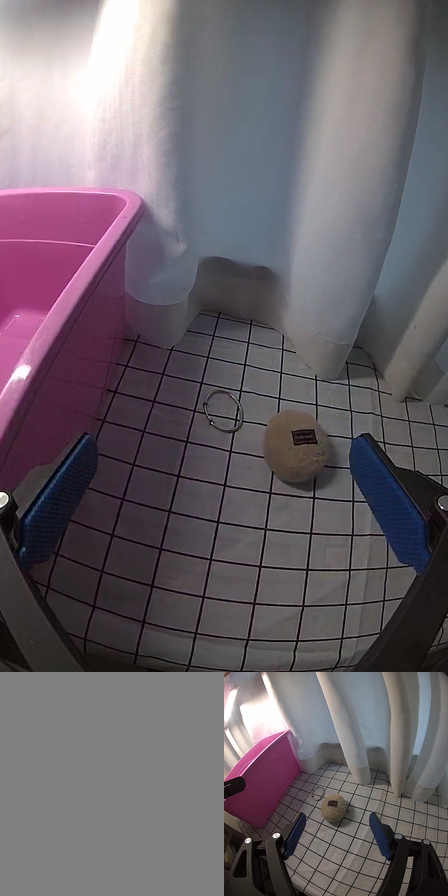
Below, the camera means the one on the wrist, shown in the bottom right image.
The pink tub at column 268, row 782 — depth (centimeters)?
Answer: 28.5
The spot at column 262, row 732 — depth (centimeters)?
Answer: 37.2
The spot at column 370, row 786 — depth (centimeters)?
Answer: 29.9
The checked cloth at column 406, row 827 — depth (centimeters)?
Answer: 19.4
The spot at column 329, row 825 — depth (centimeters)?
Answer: 24.7
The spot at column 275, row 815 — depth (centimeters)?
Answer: 30.5
